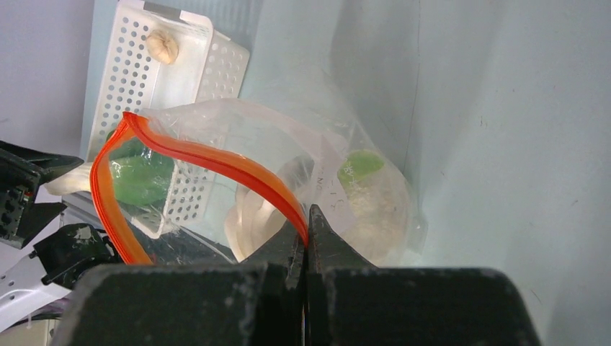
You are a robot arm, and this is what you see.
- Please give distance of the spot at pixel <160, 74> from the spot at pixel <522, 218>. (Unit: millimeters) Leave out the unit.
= 558
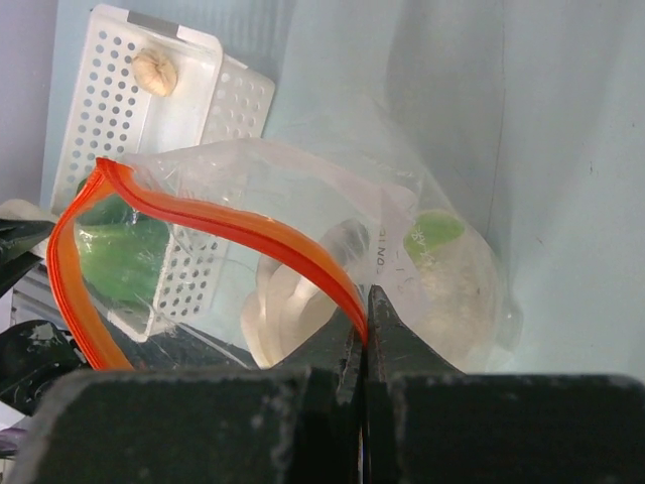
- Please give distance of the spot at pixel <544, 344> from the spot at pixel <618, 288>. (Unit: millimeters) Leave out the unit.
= 65
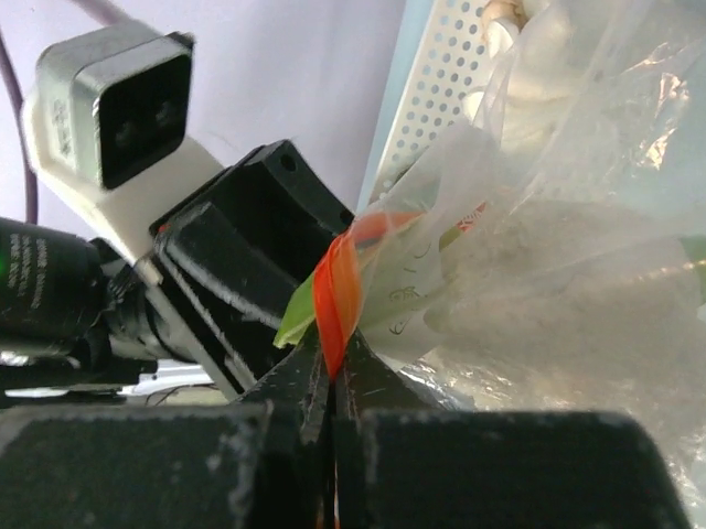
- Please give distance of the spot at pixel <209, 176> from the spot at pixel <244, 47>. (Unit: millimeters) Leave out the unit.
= 519
